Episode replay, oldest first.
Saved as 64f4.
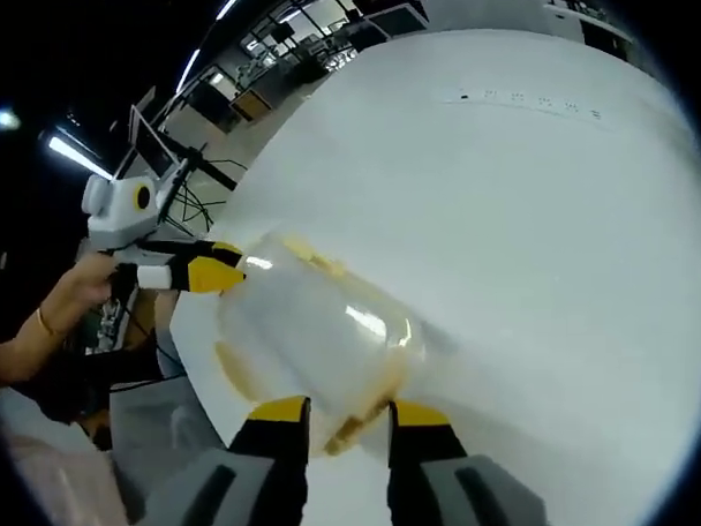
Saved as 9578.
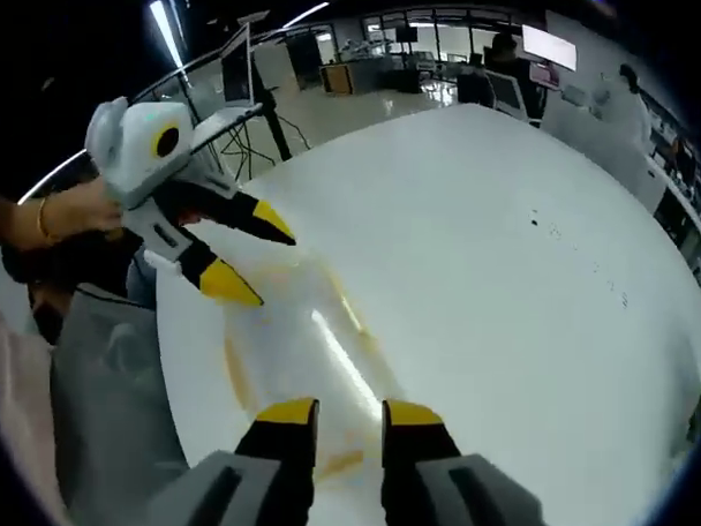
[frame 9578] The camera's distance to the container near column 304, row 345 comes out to twenty-five centimetres.
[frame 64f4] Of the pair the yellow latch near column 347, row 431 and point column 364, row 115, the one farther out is point column 364, row 115.
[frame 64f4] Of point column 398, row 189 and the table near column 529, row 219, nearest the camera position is the table near column 529, row 219.
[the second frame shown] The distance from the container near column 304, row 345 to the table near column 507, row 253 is twenty-nine centimetres.
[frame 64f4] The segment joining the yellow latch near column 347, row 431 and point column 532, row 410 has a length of fourteen centimetres.
